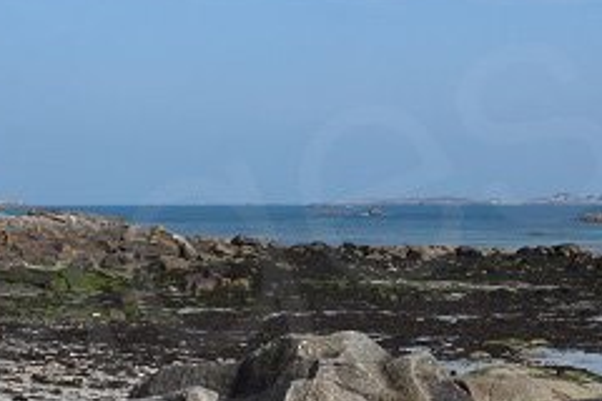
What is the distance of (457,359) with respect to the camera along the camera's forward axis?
22.6 metres

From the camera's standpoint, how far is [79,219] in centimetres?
6311

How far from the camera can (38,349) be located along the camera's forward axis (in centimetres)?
2298

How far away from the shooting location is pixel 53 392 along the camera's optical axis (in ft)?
57.6

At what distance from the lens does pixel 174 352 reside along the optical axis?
2328cm

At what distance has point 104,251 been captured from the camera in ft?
154

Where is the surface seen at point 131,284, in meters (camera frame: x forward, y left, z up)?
(35.92, 4.40, -2.19)

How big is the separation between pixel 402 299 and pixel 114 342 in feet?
36.6

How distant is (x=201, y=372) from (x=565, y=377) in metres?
5.11

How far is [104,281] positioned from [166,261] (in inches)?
268

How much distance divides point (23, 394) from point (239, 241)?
1487 inches

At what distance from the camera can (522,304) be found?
33.0m

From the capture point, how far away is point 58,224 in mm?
58041

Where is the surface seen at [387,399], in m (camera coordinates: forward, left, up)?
(12.12, -0.77, -1.77)

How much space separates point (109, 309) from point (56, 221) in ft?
97.6

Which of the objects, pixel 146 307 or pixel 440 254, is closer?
pixel 146 307

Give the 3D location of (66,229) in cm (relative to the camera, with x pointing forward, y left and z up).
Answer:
(5588, 946, -117)

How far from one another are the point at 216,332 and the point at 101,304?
534 cm

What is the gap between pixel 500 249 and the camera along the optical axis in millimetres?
62900
